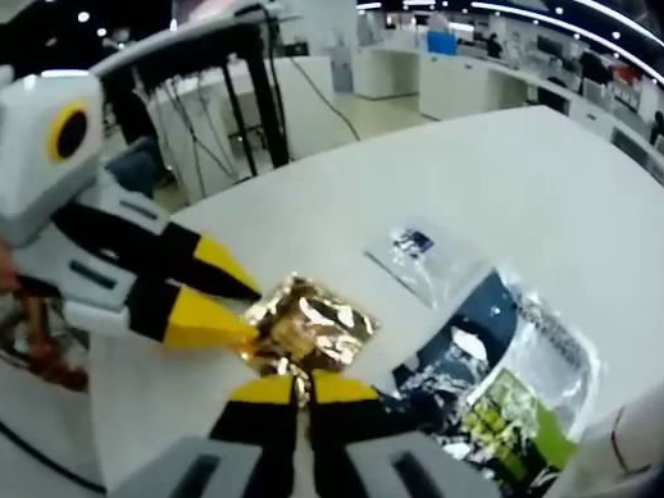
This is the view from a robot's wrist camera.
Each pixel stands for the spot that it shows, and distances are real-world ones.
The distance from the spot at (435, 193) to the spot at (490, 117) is 36 centimetres.
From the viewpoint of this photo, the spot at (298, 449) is 10 centimetres away.
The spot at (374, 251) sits 19 centimetres from the camera.
